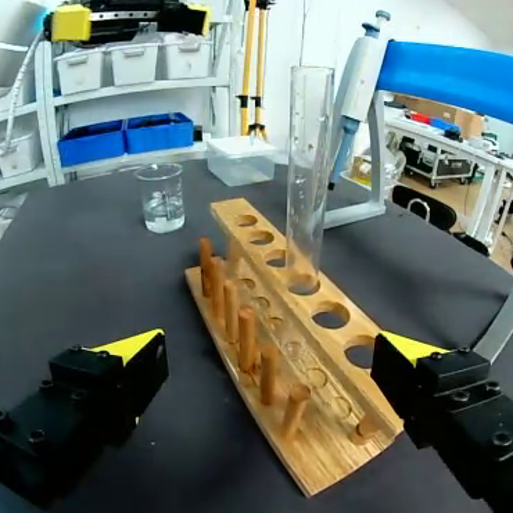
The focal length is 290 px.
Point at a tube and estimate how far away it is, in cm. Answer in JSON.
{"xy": [311, 82], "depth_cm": 11.9}
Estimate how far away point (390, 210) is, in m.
0.481
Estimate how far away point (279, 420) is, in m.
0.162
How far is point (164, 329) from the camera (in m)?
0.243
